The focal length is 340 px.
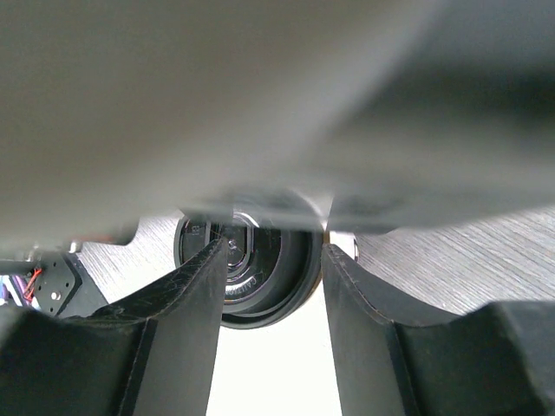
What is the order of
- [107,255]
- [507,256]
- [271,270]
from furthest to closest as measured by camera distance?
1. [107,255]
2. [507,256]
3. [271,270]

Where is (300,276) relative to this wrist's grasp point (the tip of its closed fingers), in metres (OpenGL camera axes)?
(0.014, -0.018, -0.027)

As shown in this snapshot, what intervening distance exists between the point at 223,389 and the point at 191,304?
26.4 cm

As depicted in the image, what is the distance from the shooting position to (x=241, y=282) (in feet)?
0.570

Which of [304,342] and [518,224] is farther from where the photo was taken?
[304,342]

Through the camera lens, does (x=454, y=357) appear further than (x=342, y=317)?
No

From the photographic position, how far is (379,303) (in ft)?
0.257

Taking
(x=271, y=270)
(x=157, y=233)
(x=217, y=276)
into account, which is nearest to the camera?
(x=217, y=276)

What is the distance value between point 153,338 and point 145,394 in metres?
0.013

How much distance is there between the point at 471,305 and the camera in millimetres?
234

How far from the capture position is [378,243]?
269 mm

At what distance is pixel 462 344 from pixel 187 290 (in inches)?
2.60

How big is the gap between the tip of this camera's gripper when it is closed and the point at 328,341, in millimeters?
160

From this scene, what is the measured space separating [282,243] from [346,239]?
0.119m

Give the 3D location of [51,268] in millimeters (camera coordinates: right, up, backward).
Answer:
(-297, -79, -440)

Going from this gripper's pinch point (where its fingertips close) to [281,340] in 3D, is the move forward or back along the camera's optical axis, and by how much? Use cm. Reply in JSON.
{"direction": "forward", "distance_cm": 14.2}

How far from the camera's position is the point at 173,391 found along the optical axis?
0.248 ft

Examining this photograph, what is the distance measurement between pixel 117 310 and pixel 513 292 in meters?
0.247

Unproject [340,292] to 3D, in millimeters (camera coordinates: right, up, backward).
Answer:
(18, -25, -101)

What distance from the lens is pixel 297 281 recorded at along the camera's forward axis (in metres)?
0.176

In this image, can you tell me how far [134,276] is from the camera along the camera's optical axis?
14.99 inches

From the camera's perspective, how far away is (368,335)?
7.1cm

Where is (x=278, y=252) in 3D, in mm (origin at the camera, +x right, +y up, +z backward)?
(0, -22, -170)

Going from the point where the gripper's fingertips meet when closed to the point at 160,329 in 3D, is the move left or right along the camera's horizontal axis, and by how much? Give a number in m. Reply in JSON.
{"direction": "left", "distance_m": 0.020}

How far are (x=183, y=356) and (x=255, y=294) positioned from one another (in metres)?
0.089

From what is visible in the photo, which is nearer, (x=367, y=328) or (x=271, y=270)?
(x=367, y=328)

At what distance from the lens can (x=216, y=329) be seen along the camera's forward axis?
121 millimetres
